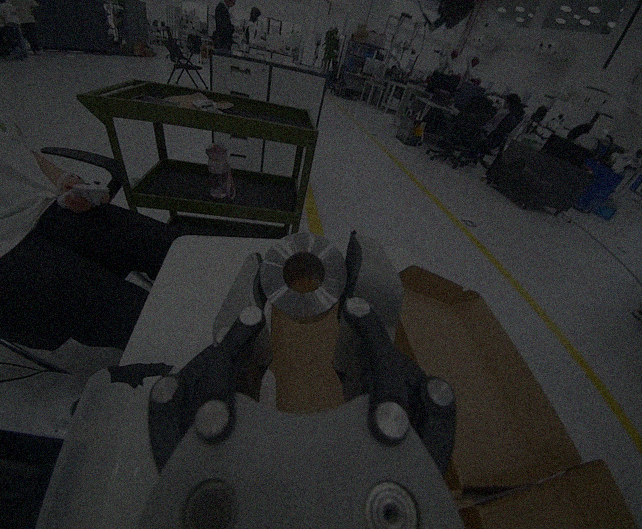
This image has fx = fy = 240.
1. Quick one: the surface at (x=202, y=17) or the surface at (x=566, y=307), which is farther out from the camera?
The surface at (x=202, y=17)
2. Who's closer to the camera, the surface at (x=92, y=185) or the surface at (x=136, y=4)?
The surface at (x=92, y=185)
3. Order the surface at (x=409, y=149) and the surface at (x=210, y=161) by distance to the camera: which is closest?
The surface at (x=210, y=161)
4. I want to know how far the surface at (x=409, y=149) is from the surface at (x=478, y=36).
Roughly 3.53 m
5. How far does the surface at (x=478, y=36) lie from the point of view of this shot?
Roughly 4.44 m
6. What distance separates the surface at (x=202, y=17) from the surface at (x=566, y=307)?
Roughly 6.84 m
